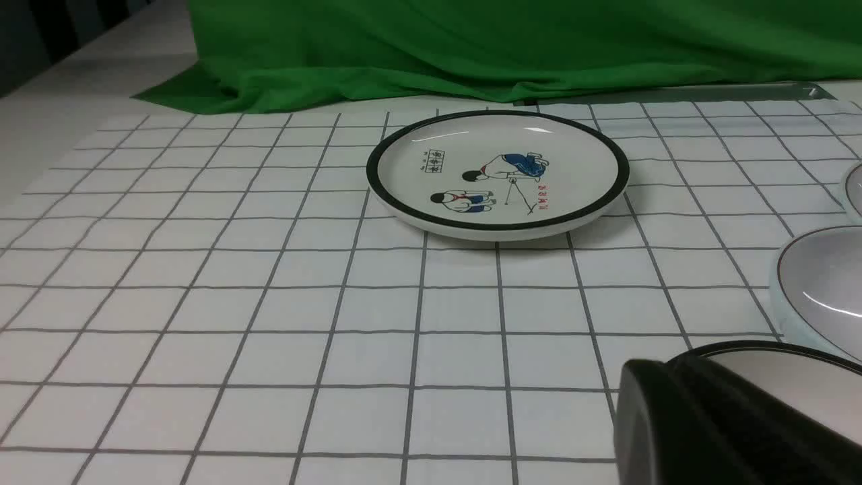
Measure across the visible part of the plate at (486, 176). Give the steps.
Physical size ≈ 18.4 cm
Edge pixels: (367, 175), (628, 175)
Size in the image = 628 − 367 = 261 px
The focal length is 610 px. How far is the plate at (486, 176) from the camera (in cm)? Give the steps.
Depth = focal length × physical size ÷ size in the image = 610 × 18.4 ÷ 261 = 43.0 cm
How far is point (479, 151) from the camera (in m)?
0.497
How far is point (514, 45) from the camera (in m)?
0.605
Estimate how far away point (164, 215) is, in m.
0.449
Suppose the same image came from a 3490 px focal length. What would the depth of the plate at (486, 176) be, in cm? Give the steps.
Depth = focal length × physical size ÷ size in the image = 3490 × 18.4 ÷ 261 = 246.0 cm
